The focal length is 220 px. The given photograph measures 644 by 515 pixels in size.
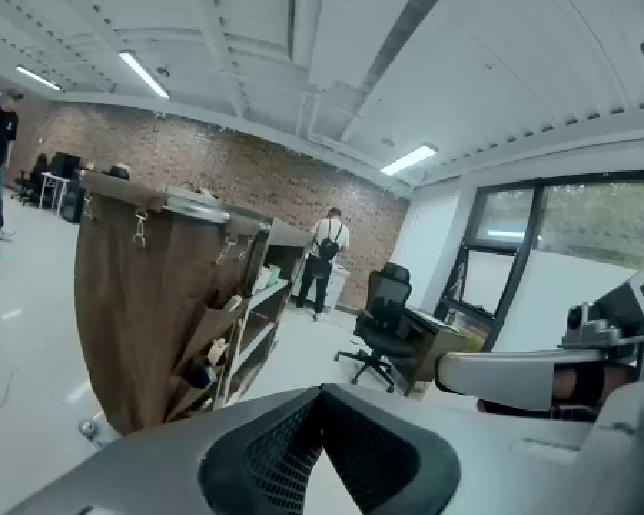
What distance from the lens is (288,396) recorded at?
0.089m

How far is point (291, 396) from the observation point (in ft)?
0.293

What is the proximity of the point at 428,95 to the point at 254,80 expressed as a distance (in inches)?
88.77

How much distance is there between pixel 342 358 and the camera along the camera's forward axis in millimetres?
2092

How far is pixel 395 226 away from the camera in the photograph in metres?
3.869

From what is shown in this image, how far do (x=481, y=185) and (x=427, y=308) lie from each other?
74.32 inches

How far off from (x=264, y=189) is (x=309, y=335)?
254.4 centimetres

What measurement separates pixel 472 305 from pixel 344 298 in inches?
81.65

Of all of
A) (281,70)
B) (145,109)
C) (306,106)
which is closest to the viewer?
(281,70)

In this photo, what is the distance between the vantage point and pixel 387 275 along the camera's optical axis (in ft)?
7.227

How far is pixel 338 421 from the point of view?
8.2 cm

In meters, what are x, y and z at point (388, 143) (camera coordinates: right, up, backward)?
(0.839, 1.433, -2.511)

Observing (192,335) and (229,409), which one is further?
(192,335)

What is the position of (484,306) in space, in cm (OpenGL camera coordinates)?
(194.2, -56.6, -221.2)

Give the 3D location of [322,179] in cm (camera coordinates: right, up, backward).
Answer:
(1.9, 136.5, -367.0)

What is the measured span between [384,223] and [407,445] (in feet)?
13.131

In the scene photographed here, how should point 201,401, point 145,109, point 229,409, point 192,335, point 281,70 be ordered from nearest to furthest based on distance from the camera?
point 229,409 → point 192,335 → point 201,401 → point 281,70 → point 145,109

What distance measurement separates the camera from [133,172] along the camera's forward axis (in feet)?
10.569

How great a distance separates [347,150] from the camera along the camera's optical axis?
11.051ft

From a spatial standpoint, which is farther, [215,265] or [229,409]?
[215,265]

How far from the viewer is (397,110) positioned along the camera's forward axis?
224.0 centimetres

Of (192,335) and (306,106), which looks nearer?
(192,335)

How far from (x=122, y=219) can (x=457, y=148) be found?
134.46 inches
